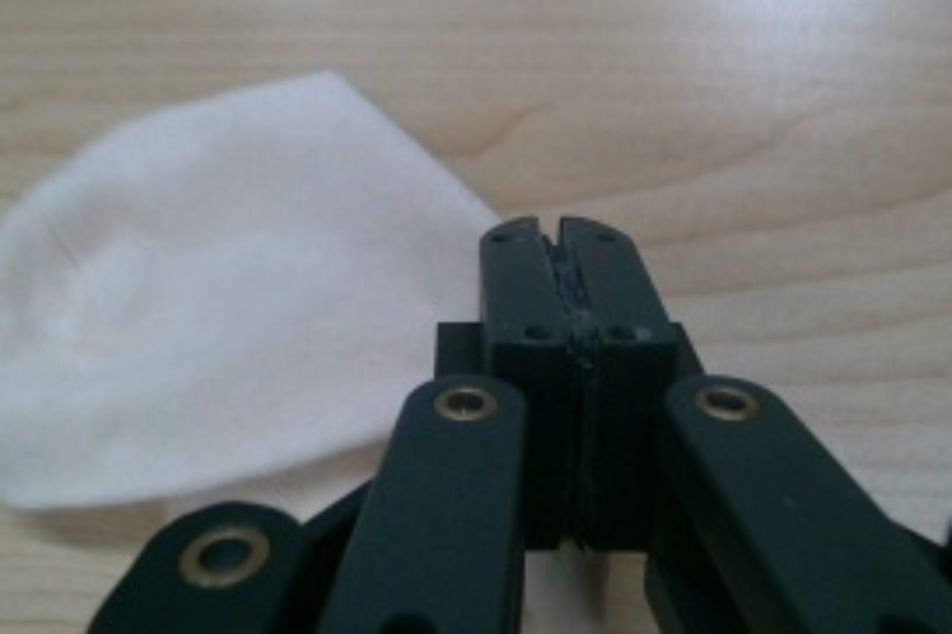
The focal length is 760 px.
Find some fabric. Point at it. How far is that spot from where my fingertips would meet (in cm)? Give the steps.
Where the fingertips would meet: at (548, 285), depth ≈ 11.2 cm
Fabric: at (215, 285), depth ≈ 13.0 cm
Ahead = object depth − fingertip depth = 13.0 − 11.2 = 1.8 cm
Right of the fingertips ≈ -5.5 cm
Down from the fingertips ≈ 0.1 cm
Straight-line distance = √(ahead² + right² + down²) = √(1.8² + (-5.5)² + 0.1²) = 5.8 cm
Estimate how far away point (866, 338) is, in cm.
11.6
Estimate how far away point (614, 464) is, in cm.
7.7
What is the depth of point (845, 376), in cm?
11.3
